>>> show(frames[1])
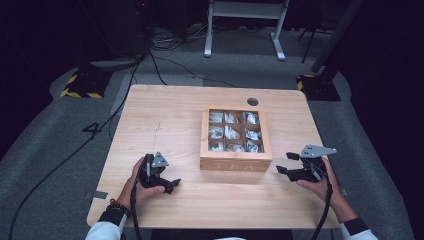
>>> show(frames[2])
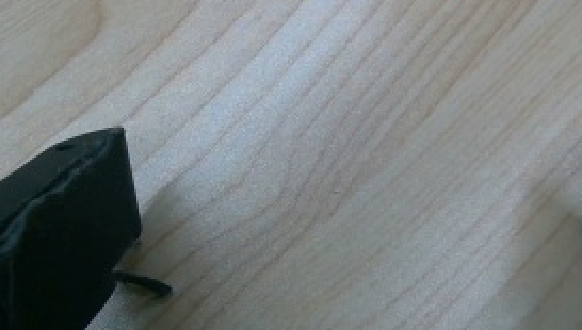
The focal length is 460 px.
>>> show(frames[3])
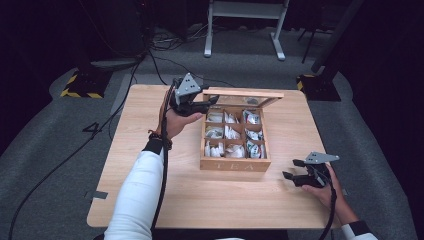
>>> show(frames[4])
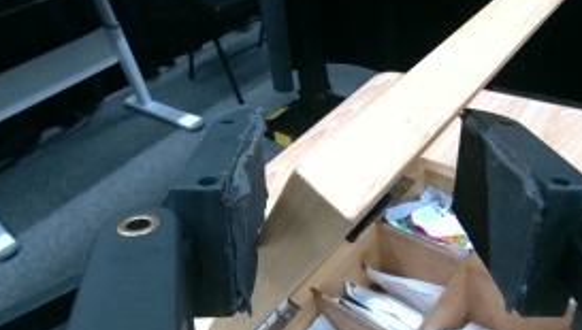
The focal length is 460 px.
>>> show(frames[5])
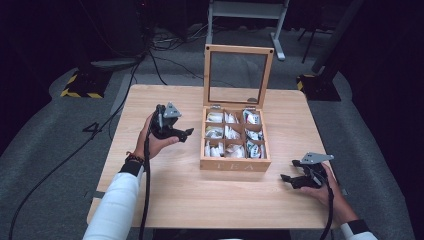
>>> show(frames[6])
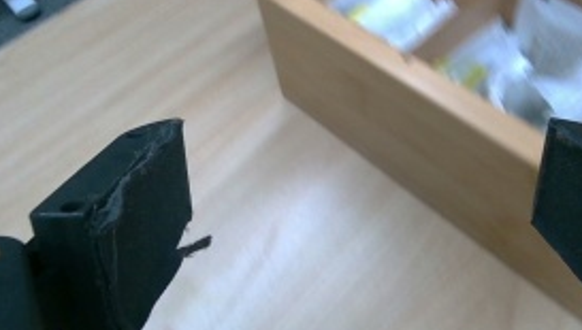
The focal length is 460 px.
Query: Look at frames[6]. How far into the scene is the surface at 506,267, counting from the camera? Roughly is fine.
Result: About 196 millimeters.
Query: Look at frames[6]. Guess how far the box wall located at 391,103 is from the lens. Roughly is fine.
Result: About 183 millimeters.
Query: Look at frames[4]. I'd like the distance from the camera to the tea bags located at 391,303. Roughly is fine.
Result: Maybe 303 millimeters.
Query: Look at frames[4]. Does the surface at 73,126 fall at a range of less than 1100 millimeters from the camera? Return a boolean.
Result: false
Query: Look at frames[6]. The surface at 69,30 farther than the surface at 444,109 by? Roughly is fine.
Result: Close to 176 millimeters.
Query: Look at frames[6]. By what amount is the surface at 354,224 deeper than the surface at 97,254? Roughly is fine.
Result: By about 157 millimeters.
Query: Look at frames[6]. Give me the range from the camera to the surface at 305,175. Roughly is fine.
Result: Roughly 239 millimeters from the viewpoint.
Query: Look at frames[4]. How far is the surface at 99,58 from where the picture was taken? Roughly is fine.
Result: I'd say 1980 millimeters.
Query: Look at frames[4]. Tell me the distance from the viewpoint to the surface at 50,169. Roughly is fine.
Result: The surface at 50,169 sits about 1905 millimeters away.
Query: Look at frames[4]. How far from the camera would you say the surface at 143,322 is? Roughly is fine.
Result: The surface at 143,322 sits about 55 millimeters away.
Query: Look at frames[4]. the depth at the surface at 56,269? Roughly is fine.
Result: Estimated at 1439 millimeters.
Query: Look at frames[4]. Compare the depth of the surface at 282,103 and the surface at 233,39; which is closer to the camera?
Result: That would be the surface at 282,103.
